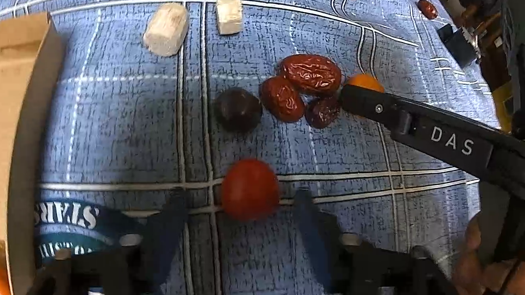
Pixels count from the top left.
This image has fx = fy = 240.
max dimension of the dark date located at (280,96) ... 3 cm
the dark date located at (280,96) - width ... 2 cm
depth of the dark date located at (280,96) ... 14 cm
